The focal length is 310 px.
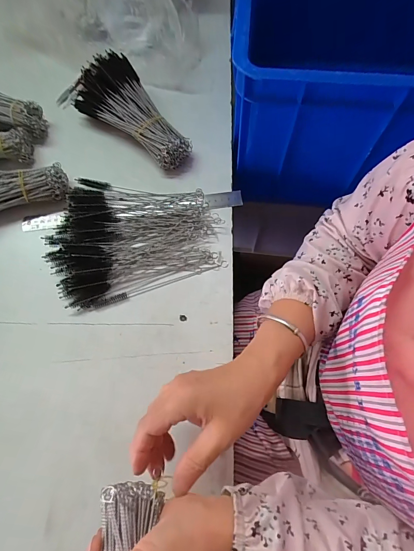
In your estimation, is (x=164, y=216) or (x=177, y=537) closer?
(x=177, y=537)

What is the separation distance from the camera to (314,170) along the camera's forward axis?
1.588ft

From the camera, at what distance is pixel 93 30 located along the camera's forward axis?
522 mm

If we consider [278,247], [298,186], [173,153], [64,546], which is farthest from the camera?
[278,247]

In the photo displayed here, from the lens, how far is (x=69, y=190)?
45.9 centimetres

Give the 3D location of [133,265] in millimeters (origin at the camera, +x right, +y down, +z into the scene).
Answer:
(-101, -14, 429)

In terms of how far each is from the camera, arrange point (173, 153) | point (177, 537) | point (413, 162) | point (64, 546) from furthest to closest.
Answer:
point (173, 153), point (64, 546), point (413, 162), point (177, 537)

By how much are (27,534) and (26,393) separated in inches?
5.83

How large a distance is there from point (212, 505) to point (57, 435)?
236 millimetres

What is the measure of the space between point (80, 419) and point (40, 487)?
81 mm

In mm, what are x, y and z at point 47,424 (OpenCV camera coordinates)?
(-193, 180, 378)

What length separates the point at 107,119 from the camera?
1.629 ft

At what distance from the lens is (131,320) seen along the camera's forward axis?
16.32 inches

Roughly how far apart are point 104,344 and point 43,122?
387mm

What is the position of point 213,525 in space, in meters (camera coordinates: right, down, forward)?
(0.005, 0.170, 0.211)

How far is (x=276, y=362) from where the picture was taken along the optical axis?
0.279 metres

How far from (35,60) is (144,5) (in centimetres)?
24.2

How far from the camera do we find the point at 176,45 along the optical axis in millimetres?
511

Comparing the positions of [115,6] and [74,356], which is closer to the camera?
[74,356]

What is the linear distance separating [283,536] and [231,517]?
37mm

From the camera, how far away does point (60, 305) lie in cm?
42.0

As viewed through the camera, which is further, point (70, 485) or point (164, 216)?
point (164, 216)

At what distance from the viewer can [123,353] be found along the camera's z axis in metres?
0.402
